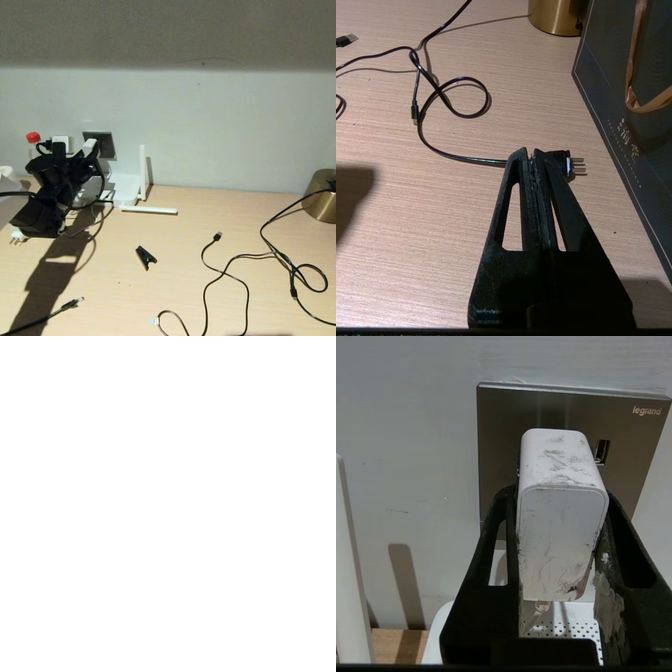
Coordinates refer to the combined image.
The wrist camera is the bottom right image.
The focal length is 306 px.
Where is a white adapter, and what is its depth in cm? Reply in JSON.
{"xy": [561, 522], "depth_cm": 10.2}
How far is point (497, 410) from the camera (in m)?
0.144
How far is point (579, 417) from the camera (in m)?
0.147
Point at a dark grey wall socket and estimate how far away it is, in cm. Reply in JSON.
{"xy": [573, 415], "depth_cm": 14.7}
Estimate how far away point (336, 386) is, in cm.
14.7
